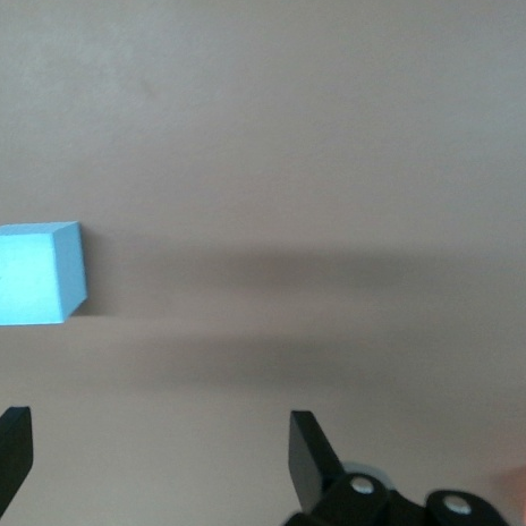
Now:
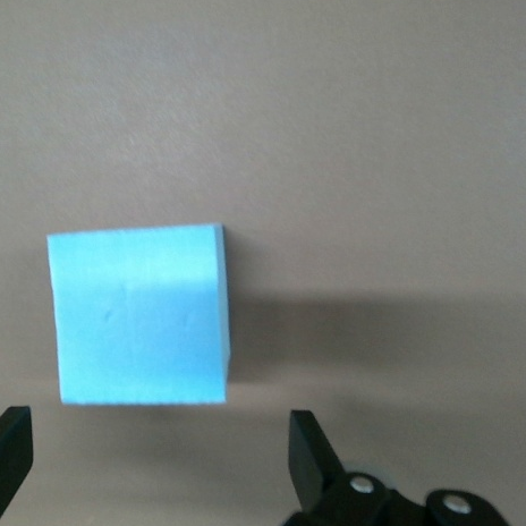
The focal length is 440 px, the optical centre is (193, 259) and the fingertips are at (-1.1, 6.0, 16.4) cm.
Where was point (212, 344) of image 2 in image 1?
[53, 293]
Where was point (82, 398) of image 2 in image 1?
out of view
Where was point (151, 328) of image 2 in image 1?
[22, 285]
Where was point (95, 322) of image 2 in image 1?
out of view
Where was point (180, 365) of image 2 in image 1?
[38, 304]
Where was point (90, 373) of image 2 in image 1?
out of view
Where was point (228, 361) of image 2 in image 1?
[80, 302]
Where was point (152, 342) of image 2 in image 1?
[23, 292]
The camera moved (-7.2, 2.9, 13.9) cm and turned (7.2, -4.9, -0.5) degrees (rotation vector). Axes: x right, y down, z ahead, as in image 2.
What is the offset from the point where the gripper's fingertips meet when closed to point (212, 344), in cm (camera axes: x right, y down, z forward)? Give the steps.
Match in image 1: (53, 293)
Lens distortion: small
Corrected for the turn = (53, 293) rotated by (-7.2, 4.9, 0.5) degrees = (91, 347)
Disparity in x = 91 − 212 = -121 px
Pixels from centre = 91 − 193 = -102 px
Depth = (focal length × move right − pixels from centre × move ahead) / disparity = (440 × (-7.2) − (-102) × 13.9) / (-121) = (-3168 − (-1417.8)) / (-121) = -1750.2 / (-121) = 14.5 cm
Right of the camera = (x − centre x) × depth / focal length = (212 − 193) × 14.5 / 440 = 0.6 cm
Down from the camera = (y − centre y) × depth / focal length = (344 − 259) × 14.5 / 440 = 2.8 cm
From the fingertips = (right, down, depth) − fingertips = (0.6, 2.8, 14.5) − (-1.1, 6.0, 16.4) = (1.7, -3.2, -1.9) cm
Between the fingers? no
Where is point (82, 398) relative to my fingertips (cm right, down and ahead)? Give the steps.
Match in image 1: out of view, so can't triangulate
Depth by eye ≈ 15.4 cm
Right of the camera = (x − centre x) × depth / focal length = (82 − 193) × 15.4 / 440 = -3.9 cm
Down from the camera = (y − centre y) × depth / focal length = (398 − 259) × 15.4 / 440 = 4.9 cm
From the fingertips = (right, down, depth) − fingertips = (-3.9, 4.9, 15.4) − (-1.1, 6.0, 16.4) = (-2.8, -1.1, -1.0) cm
Between the fingers? maybe
